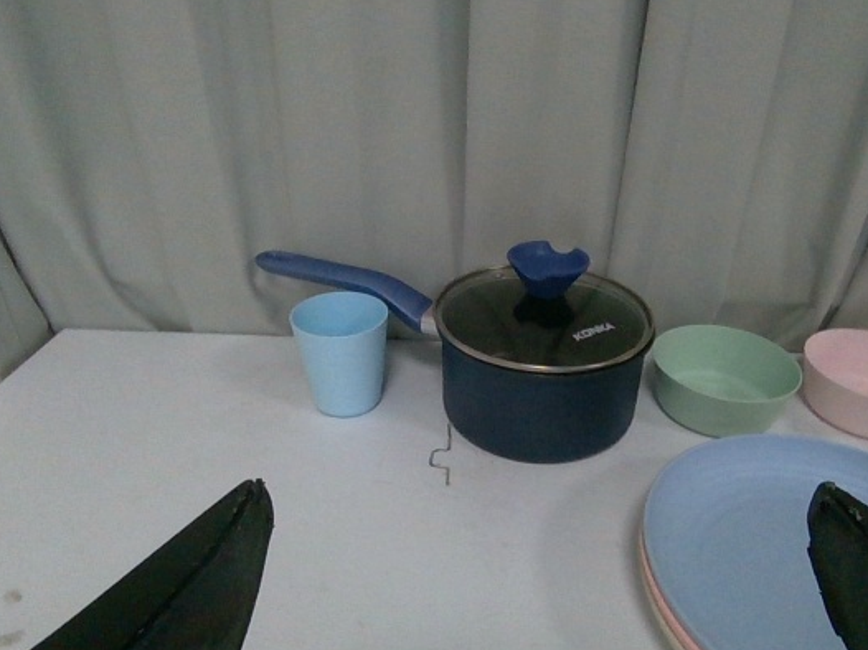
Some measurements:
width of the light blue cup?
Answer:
6.4 cm.
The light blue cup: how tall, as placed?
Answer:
8.6 cm.
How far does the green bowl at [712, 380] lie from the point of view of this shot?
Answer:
59.6 cm.
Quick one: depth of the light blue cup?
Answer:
49.1 cm.
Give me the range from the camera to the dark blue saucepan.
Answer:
45.5 cm.
